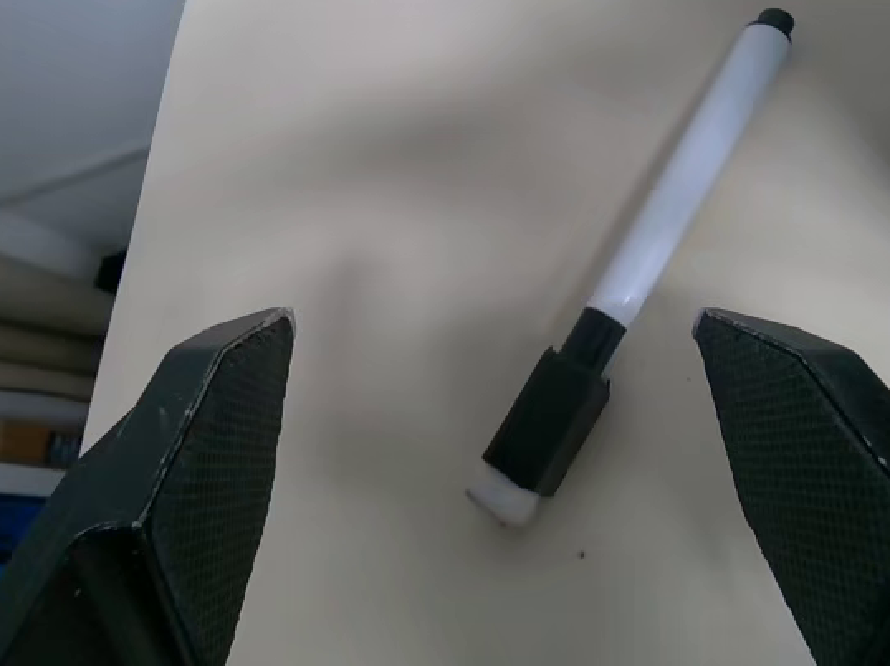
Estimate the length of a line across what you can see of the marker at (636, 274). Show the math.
Real span ~ 10.6 cm
Edge pixels: (494, 515), (790, 15)
Apparent span = sqrt((790 - 494)**2 + (515 - 15)**2) = 581 px
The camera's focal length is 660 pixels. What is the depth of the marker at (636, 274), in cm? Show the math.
Depth = focal length * real span / apparent span = 660 * 10.6 / 581 = 12.0 cm
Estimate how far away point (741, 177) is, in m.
0.118
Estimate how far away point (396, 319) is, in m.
0.138
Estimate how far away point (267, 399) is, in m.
0.090
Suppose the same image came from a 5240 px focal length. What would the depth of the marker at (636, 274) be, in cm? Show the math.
Depth = focal length * real span / apparent span = 5240 * 10.6 / 581 = 95.6 cm
